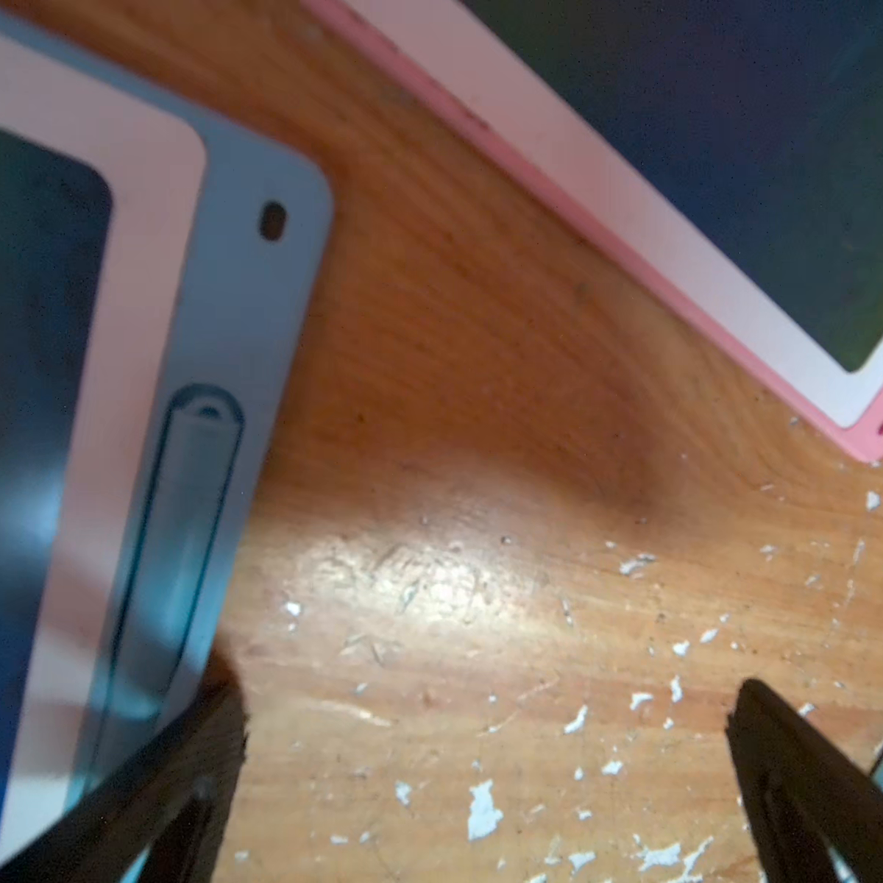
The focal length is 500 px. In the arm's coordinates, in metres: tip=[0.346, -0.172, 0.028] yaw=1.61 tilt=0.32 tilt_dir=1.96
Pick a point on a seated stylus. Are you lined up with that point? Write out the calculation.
Seated stylus: pixel (185, 550)
Going straight down, the gripper lands at: (462, 658)
Offset right in the picture ≈ -0.047 m
Offset up in the picture ≈ 0.035 m
Picture right, in the arm's axes = (cos(yaw), sin(yaw)) = (cos(1.61), sin(1.61)) = (-0.039, 0.999)
Picture up, in the arm's axes = (-sin(yaw), cos(yaw)) = (-0.999, -0.039)
Move = offset right × picture right + offset up × picture up = -0.047 × (-0.039, 0.999) + 0.035 × (-0.999, -0.039) = (-0.033, -0.048) m
Goal = tip + move = (0.346, -0.172) + (-0.033, -0.048) = (0.313, -0.220) m
Length of the move = √((-0.033)² + (-0.048)²) = 0.058 m
Lined up (within 0.02 m)? 0.058 ≥ 0.02, so no
